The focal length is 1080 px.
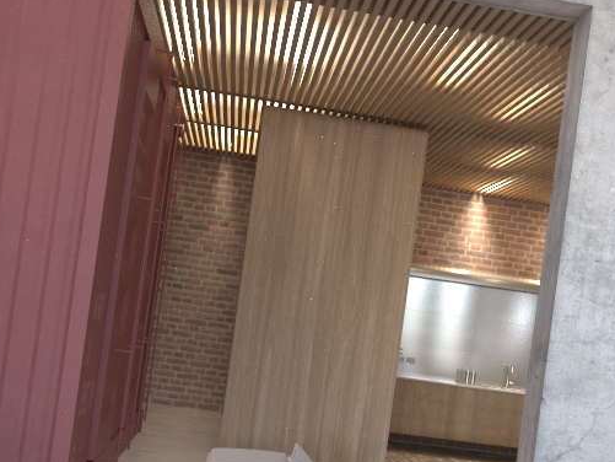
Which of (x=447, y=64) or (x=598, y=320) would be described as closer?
(x=598, y=320)

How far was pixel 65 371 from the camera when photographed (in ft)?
18.4

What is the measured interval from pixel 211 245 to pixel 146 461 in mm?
5286

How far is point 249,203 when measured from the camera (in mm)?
13547

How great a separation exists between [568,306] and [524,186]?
6.97 metres

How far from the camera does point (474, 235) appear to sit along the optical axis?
1372cm

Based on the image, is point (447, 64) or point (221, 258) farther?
point (221, 258)

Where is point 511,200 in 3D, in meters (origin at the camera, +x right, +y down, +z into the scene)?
(2.62, -0.39, 13.79)

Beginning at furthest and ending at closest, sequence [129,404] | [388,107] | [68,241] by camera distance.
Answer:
[388,107], [129,404], [68,241]

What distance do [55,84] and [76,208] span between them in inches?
25.5

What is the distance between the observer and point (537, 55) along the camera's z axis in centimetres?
706

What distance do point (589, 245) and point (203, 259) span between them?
26.9 ft

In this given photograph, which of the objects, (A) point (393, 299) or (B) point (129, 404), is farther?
(A) point (393, 299)

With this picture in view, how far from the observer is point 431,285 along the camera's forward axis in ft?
43.3

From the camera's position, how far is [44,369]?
5.63 meters

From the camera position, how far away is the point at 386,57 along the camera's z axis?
7.59m

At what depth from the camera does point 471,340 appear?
13.2m

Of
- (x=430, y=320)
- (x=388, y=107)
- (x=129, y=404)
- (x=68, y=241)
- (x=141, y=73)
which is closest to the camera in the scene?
(x=68, y=241)

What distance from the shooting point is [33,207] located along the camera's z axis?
5.68 metres

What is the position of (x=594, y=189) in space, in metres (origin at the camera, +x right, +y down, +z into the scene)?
(1.55, -0.22, 5.77)

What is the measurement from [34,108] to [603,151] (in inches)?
119

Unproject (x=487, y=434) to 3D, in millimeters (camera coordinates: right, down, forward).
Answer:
(2127, 2394, 12462)

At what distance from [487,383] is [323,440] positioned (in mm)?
4269
